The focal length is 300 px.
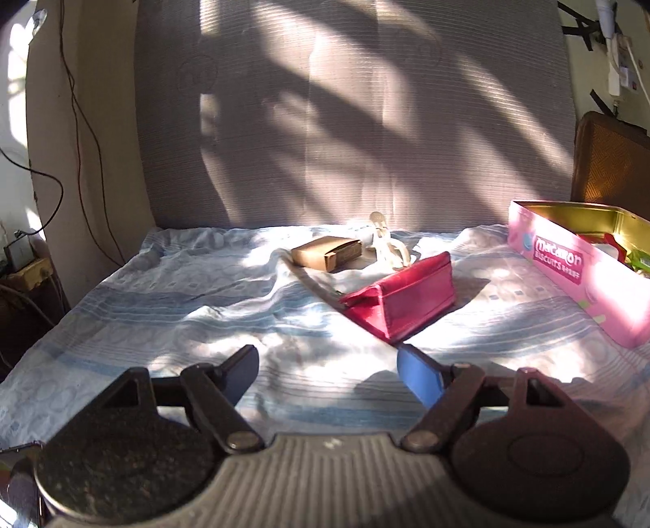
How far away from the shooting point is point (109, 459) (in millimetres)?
41

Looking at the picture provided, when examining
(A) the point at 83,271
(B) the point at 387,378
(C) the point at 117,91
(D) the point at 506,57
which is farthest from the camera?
(A) the point at 83,271

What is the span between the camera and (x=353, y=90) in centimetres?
38.7

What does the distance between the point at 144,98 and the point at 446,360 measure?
0.587 metres

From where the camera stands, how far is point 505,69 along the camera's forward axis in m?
0.341

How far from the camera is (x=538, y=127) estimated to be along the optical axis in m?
0.381

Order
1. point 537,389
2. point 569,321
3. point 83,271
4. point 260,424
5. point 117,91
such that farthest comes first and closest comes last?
point 83,271 > point 117,91 > point 569,321 > point 260,424 > point 537,389

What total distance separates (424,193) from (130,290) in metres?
0.469

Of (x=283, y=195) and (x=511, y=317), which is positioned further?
(x=283, y=195)

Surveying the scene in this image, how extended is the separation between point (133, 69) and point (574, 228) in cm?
86.4

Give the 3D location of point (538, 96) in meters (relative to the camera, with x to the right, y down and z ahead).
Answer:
(0.349, -0.312, 0.353)

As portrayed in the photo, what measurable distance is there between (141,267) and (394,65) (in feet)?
1.638

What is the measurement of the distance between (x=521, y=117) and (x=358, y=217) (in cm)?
33.9

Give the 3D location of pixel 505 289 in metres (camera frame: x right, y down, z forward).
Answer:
(0.195, 0.011, 0.303)

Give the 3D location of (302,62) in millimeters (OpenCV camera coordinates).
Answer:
(-45, -326, 367)

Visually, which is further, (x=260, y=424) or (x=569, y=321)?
(x=569, y=321)

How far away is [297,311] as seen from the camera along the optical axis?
27.2 centimetres

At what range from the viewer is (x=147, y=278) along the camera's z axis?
1.268ft

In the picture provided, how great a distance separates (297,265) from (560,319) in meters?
0.319

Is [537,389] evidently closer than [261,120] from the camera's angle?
Yes

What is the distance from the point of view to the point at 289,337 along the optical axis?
0.248 m

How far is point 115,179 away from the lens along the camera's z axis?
1.468 feet

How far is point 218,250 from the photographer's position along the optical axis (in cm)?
46.7
